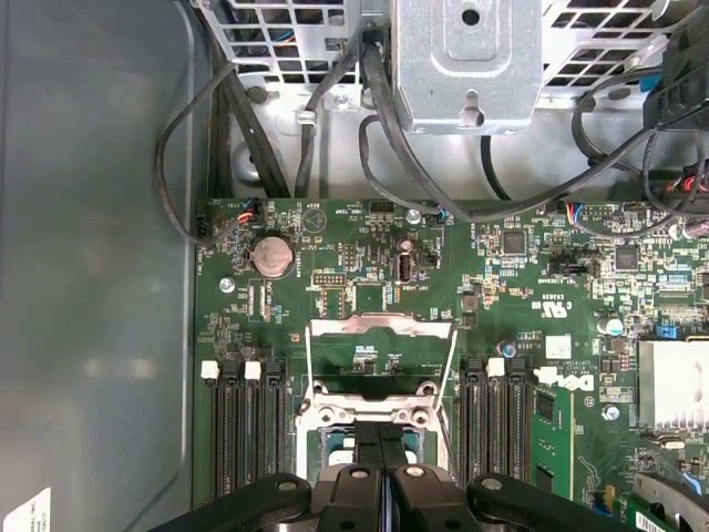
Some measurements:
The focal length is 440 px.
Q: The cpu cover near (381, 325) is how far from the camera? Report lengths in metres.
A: 0.218 metres
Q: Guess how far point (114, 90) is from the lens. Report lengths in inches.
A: 5.9 inches
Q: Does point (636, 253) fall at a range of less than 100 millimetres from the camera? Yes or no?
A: No
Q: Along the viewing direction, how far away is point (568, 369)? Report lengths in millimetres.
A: 222 millimetres
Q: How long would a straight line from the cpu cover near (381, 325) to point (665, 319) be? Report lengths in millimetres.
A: 146 millimetres
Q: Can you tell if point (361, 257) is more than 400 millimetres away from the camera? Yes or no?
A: No
